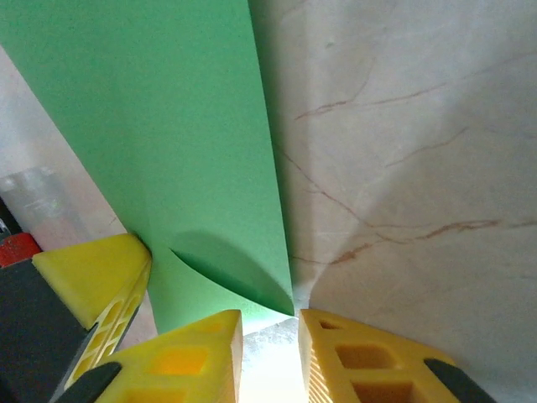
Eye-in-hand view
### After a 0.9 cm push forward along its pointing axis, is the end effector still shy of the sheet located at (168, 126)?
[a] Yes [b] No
[a]

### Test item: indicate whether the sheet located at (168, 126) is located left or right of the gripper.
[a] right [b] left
[b]

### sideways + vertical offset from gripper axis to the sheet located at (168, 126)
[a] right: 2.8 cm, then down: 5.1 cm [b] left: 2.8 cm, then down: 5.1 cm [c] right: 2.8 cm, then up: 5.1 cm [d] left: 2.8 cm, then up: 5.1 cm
[d]

